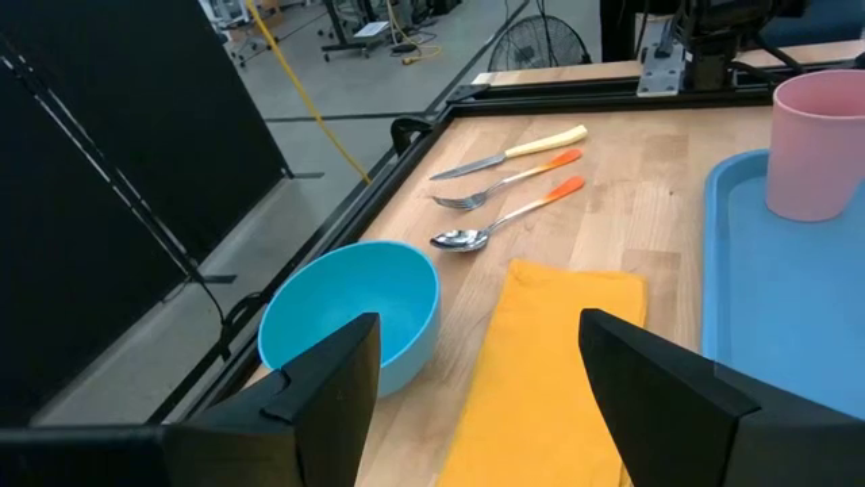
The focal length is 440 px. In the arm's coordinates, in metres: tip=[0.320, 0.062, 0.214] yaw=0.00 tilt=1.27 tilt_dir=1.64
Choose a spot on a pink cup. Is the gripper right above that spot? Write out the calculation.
Pink cup: pixel (818, 146)
Going straight down, the gripper lands: below the picture
Error right in the picture ~ 0.266 m
Error up in the picture ~ 0.239 m
Picture right, in the arm's axes = (cos(yaw), sin(yaw)) = (cos(0.00), sin(0.00)) = (1.000, 0.000)
Picture up, in the arm's axes = (-sin(yaw), cos(yaw)) = (0.000, 1.000)
Move = error right * picture right + error up * picture up = 0.266 * (1.000, 0.000) + 0.239 * (0.000, 1.000) = (0.266, 0.239) m
New position = tip + move = (0.320, 0.062) + (0.266, 0.239) = (0.586, 0.301) m
Length of the move = sqrt(0.266**2 + 0.239**2) = 0.358 m
Lined up (within 0.02 m)? 0.358 >= 0.02, so no
